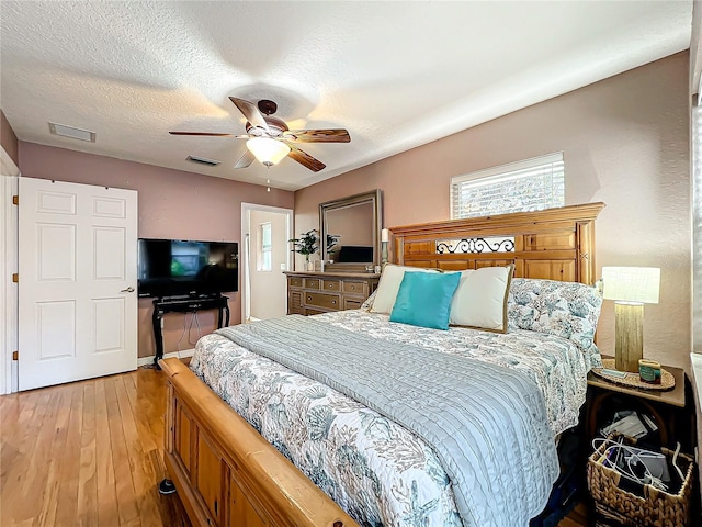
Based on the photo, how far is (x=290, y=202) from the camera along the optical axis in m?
5.51

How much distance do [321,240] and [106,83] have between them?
2.95 meters

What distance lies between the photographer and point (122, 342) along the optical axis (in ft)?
12.5

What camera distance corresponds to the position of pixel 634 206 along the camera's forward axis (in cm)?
209

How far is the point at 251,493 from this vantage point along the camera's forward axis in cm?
108

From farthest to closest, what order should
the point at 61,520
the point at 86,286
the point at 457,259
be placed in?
the point at 86,286 → the point at 457,259 → the point at 61,520

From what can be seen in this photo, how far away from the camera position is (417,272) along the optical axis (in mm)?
2432

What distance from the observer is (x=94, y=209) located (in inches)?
143

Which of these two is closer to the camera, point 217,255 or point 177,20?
point 177,20

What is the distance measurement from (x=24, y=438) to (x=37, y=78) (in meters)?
2.55

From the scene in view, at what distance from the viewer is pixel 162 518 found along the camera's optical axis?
1657 mm

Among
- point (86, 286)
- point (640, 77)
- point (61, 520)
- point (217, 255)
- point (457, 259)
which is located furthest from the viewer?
point (217, 255)

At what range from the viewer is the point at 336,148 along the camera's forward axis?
3633mm

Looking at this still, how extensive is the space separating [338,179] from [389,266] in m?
2.06

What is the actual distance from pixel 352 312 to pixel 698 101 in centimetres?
244

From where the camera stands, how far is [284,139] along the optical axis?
260 centimetres

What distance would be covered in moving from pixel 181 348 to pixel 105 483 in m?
2.65

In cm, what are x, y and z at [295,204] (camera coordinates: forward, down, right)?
(551, -99, -94)

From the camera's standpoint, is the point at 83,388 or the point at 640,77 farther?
the point at 83,388

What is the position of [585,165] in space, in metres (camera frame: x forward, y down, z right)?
(2.30, -0.70, 1.66)

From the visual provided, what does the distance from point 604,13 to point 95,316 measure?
500cm

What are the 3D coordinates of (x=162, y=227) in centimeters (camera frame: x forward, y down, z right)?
(425, -47, -246)

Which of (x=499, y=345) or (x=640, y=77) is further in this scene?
(x=640, y=77)
